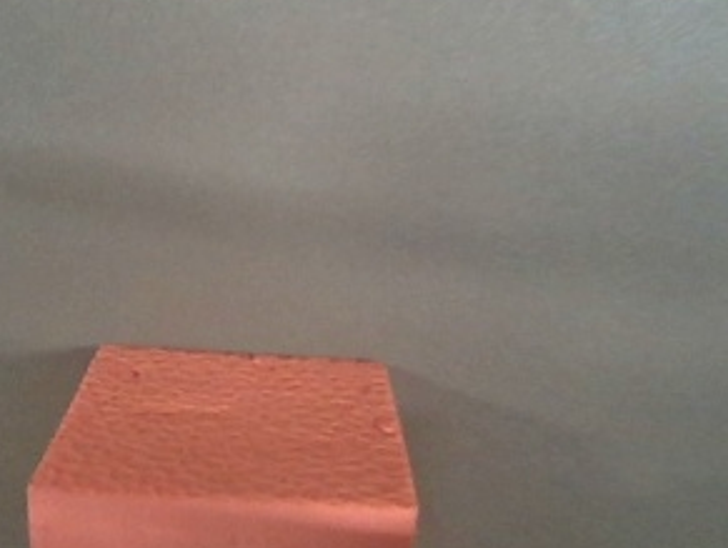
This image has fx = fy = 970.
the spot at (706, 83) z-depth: 18.6 centimetres
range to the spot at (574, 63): 18.4 centimetres
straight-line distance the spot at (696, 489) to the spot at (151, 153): 13.2 centimetres
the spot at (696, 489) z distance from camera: 21.1 centimetres
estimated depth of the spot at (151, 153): 18.4 centimetres
